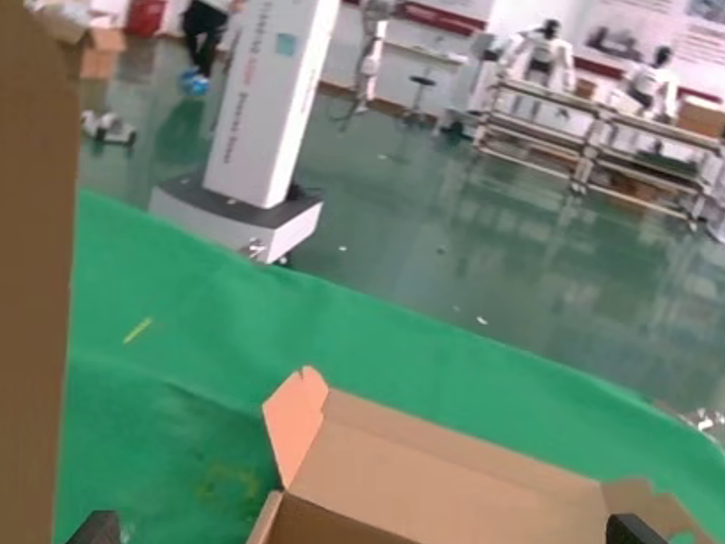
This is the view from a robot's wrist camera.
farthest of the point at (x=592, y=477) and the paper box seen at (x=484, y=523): the point at (x=592, y=477)
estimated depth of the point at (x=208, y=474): 0.458 meters
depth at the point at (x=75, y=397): 0.476 meters
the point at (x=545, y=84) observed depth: 5.833 meters
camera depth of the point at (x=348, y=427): 0.553 meters
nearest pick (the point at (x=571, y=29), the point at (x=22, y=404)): the point at (x=22, y=404)
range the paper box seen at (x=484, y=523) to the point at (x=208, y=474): 0.196 meters
